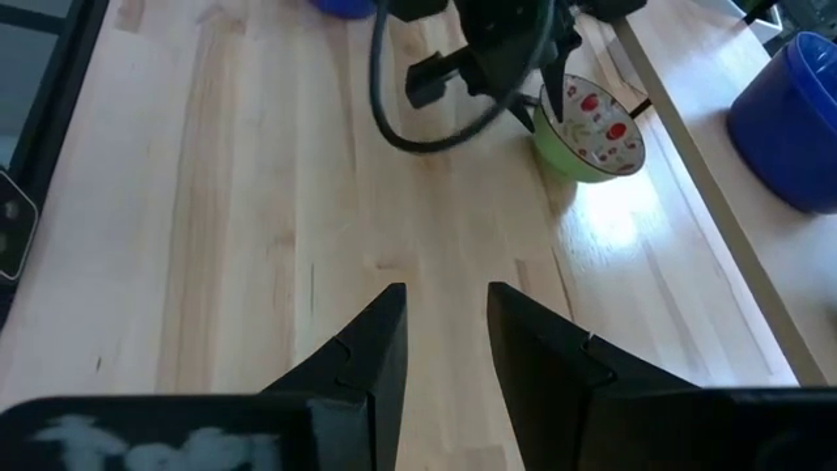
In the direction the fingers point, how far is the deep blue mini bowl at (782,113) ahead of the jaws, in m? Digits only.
0.16
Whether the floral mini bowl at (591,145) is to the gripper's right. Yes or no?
Yes.
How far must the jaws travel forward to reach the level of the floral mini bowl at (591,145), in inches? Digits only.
14
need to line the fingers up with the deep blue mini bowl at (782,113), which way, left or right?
right
